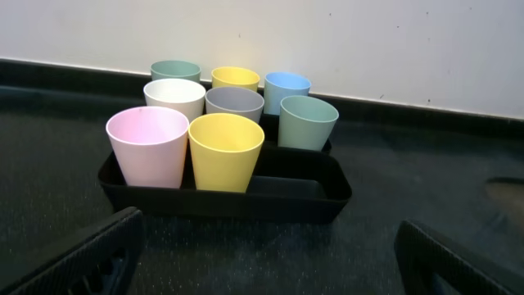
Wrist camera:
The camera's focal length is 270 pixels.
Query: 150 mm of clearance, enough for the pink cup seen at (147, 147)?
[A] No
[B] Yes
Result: B
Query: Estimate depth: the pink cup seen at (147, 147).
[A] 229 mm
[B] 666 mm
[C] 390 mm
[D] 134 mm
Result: A
